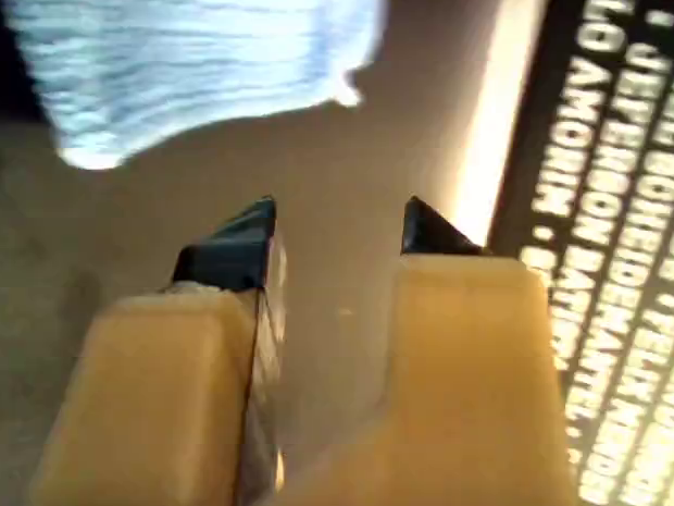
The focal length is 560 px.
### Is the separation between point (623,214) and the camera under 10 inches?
No

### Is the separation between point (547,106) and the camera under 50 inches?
Yes

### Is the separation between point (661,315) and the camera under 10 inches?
No

